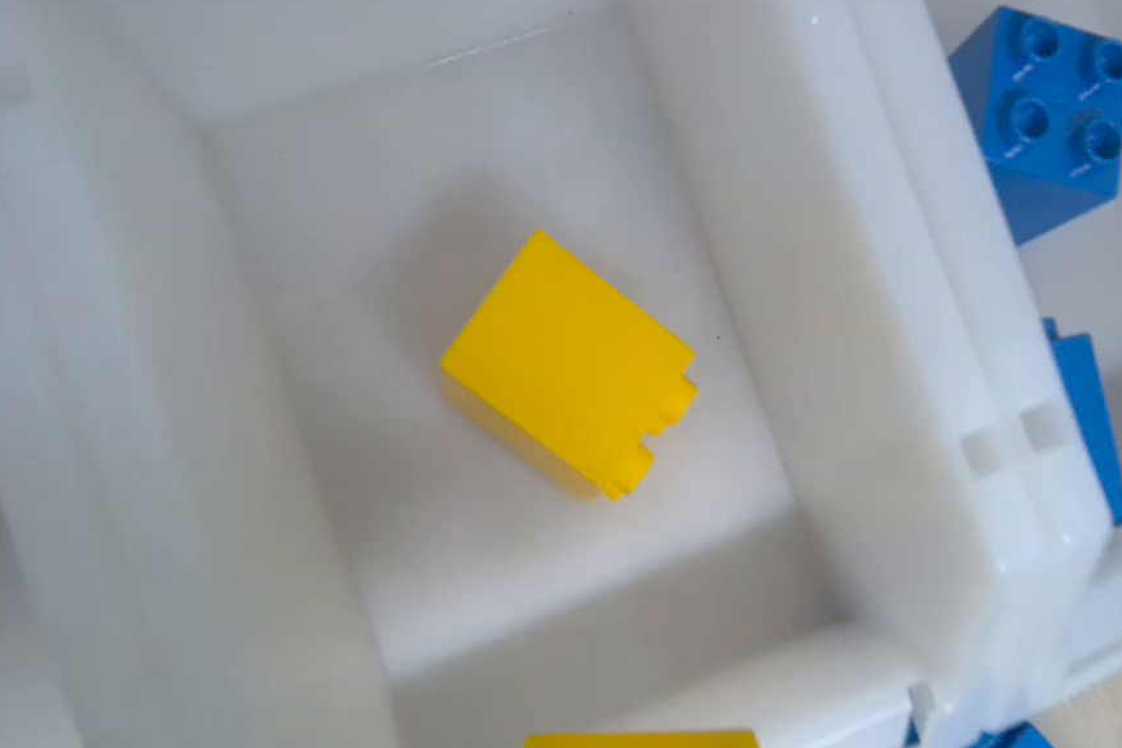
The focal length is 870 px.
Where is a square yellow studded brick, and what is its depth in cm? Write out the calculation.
Location: (559, 365)
Endpoints: (481, 304), (650, 435)
Span in pixels = √((650 − 481)² + (435 − 304)²) = 214 px
True span ≈ 3.9 cm
Depth = focal length × true span / span in pixels = 870 × 3.9 / 214 = 15.9 cm
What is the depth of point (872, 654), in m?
0.173
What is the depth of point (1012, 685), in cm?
15.9
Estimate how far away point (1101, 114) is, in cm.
18.0
